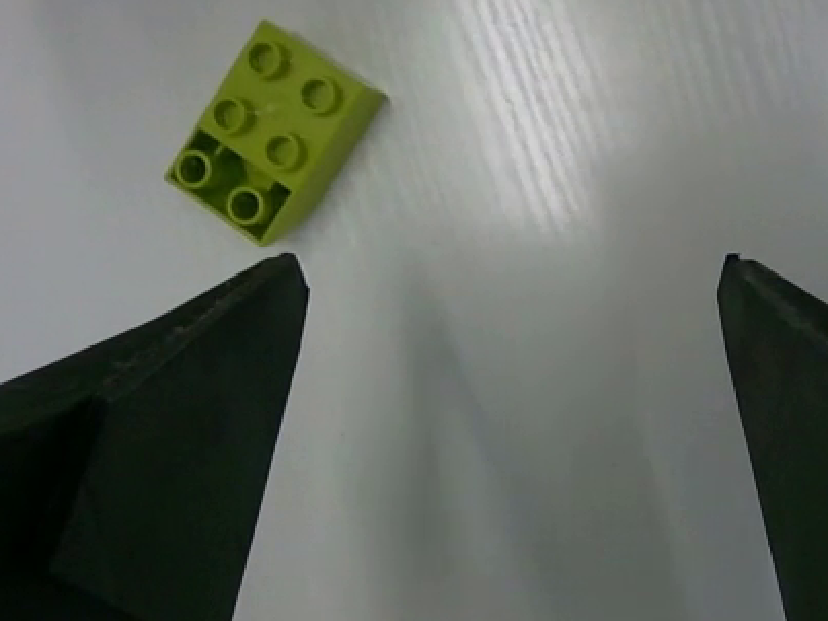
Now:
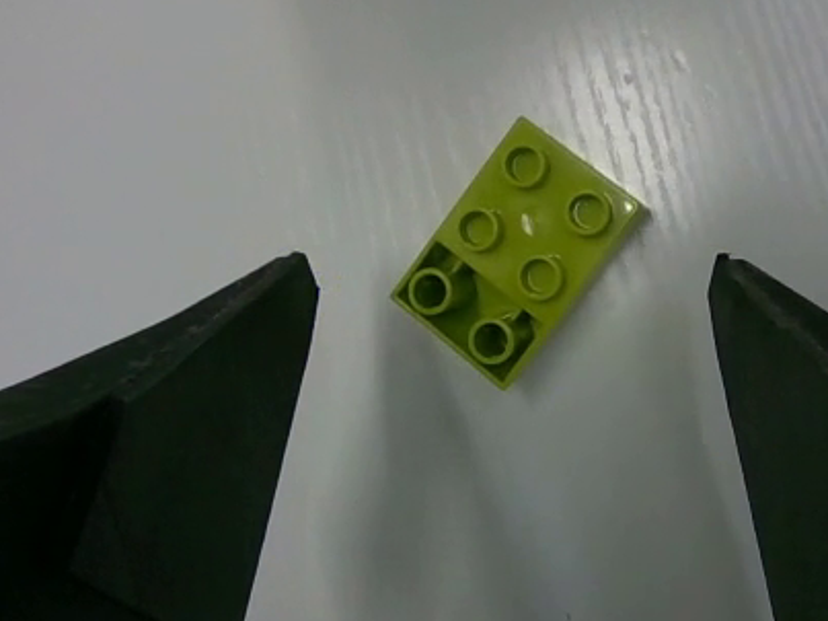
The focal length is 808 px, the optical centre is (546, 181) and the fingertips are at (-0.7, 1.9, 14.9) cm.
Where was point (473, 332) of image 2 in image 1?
[231, 199]
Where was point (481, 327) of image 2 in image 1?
[237, 195]
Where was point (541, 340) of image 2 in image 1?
[290, 202]
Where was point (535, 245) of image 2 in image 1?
[276, 125]
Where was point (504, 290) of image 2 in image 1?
[255, 164]
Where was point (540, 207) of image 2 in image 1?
[279, 93]
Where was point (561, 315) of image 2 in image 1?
[305, 181]
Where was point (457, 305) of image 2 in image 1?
[217, 178]
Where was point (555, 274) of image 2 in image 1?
[294, 147]
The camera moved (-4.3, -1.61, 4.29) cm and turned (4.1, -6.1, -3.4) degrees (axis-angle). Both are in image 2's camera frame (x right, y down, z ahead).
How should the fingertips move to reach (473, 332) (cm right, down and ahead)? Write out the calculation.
Match in image 1: (231, 199)
Lens distortion: small
With the camera's turn undone = (231, 199) rotated by (-4.1, 6.1, 3.4) degrees = (323, 240)
Parallax in x = 323 - 473 = -150 px
Pixels from centre = 323 - 546 = -223 px
Depth = (focal length * move right - pixels from centre * move ahead) / parallax = (808 * (-4.3) - (-223) * 4.29) / (-150) = (-3474.4 - (-956.67)) / (-150) = -2517.73 / (-150) = 16.8 cm
Right of the camera = (x - centre x) * depth / focal length = (473 - 546) * 16.8 / 808 = -1.5 cm
Down from the camera = (y - centre y) * depth / focal length = (332 - 181) * 16.8 / 808 = 3.1 cm
Offset = (right, down, depth) - fingertips = (-1.5, 3.1, 16.8) - (-0.7, 1.9, 14.9) = (-0.8, 1.2, 1.9) cm
Between the fingers? no
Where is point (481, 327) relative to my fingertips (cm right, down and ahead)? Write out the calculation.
Match in image 1: (237, 195)
Lens distortion: small
With the camera's turn undone = (237, 195) rotated by (-4.1, 6.1, 3.4) degrees = (329, 236)
Parallax in x = 329 - 481 = -152 px
Pixels from centre = 329 - 546 = -217 px
Depth = (focal length * move right - pixels from centre * move ahead) / parallax = (808 * (-4.3) - (-217) * 4.29) / (-152) = (-3474.4 - (-930.93)) / (-152) = -2543.47 / (-152) = 16.7 cm
Right of the camera = (x - centre x) * depth / focal length = (481 - 546) * 16.7 / 808 = -1.3 cm
Down from the camera = (y - centre y) * depth / focal length = (327 - 181) * 16.7 / 808 = 3.0 cm
Offset = (right, down, depth) - fingertips = (-1.3, 3.0, 16.7) - (-0.7, 1.9, 14.9) = (-0.6, 1.1, 1.8) cm
Between the fingers? no
